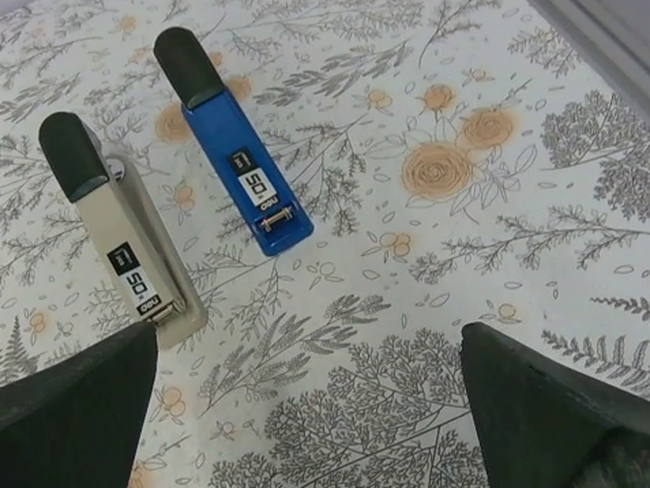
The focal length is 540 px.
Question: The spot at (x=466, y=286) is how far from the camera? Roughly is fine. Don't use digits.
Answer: Two hundred seventy millimetres

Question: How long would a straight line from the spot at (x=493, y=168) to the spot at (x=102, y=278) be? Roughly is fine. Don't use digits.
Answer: Two hundred thirty-nine millimetres

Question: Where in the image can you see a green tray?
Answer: Not in the image

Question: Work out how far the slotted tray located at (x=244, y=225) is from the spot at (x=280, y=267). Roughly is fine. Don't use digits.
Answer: Slotted tray not found

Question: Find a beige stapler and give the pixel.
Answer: (x=124, y=236)

